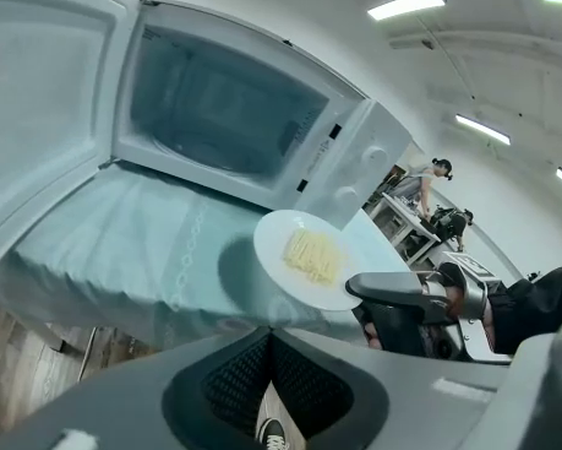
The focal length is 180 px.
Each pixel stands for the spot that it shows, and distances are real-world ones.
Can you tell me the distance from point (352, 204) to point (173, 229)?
0.27 metres

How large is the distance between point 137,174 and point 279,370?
33.0cm

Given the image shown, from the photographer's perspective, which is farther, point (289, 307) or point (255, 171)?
point (255, 171)

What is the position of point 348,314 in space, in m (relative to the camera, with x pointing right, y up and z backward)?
(0.100, -0.130, -0.244)

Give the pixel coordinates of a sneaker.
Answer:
[272,435]

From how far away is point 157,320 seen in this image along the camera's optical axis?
5.49 inches

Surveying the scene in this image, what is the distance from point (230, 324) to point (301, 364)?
120 millimetres

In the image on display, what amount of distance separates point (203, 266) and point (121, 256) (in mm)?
88

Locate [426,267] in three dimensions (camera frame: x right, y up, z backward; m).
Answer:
(3.118, -0.864, -3.323)

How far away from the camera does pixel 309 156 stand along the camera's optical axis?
284 millimetres

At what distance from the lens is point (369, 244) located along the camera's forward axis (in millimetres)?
518

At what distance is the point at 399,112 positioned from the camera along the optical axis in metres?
3.42

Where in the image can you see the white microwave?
(236, 110)

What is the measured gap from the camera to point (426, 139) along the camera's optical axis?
3.85m

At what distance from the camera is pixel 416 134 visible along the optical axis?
375.8 centimetres

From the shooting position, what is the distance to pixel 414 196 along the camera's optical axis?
79.98 inches

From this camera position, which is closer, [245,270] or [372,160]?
[245,270]

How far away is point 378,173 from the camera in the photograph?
10.92 inches

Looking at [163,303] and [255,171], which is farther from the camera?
[255,171]
